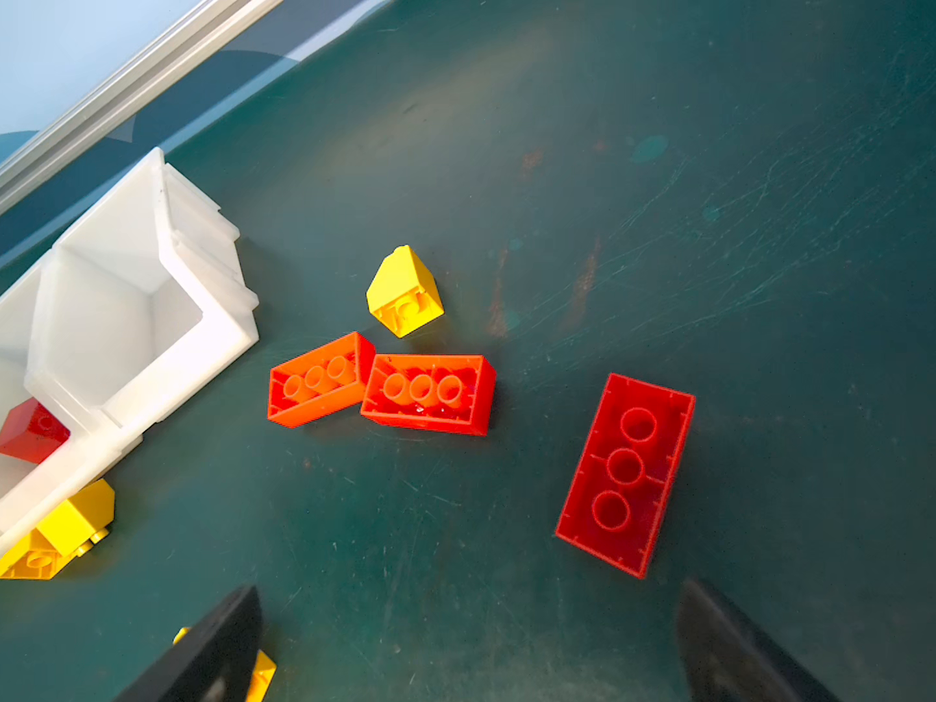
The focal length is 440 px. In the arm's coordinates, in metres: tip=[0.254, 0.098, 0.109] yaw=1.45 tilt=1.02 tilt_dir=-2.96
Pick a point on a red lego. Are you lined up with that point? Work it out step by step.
Red lego: at (633, 452)
Going straight down, the gripper lands at: (555, 609)
Gap right in the picture ≈ 0.040 m
Gap up in the picture ≈ 0.049 m
Picture right, in the arm's axes = (cos(yaw), sin(yaw)) = (cos(1.45), sin(1.45)) = (0.121, 0.993)
Picture up, in the arm's axes = (-sin(yaw), cos(yaw)) = (-0.993, 0.121)
Move = gap right × picture right + gap up × picture up = 0.040 × (0.121, 0.993) + 0.049 × (-0.993, 0.121) = (-0.044, 0.046) m
Target = tip + move = (0.254, 0.098) + (-0.044, 0.046) = (0.210, 0.144) m
Distance to move = √((-0.044)² + 0.046²) = 0.064 m
Lined up (within 0.02 m)? 0.064 ≥ 0.02, so no
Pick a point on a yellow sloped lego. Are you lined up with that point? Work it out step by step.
Yellow sloped lego: at (404, 298)
Going straight down, the gripper lands at: (555, 609)
Gap right in the picture ≈ -0.062 m
Gap up in the picture ≈ 0.145 m
Picture right, in the arm's axes = (cos(yaw), sin(yaw)) = (cos(1.45), sin(1.45)) = (0.121, 0.993)
Picture up, in the arm's axes = (-sin(yaw), cos(yaw)) = (-0.993, 0.121)
Move = gap right × picture right + gap up × picture up = -0.062 × (0.121, 0.993) + 0.145 × (-0.993, 0.121) = (-0.151, -0.044) m
Target = tip + move = (0.254, 0.098) + (-0.151, -0.044) = (0.103, 0.054) m
Distance to move = √((-0.151)² + (-0.044)²) = 0.157 m
Lined up (within 0.02 m)? 0.157 ≥ 0.02, so no
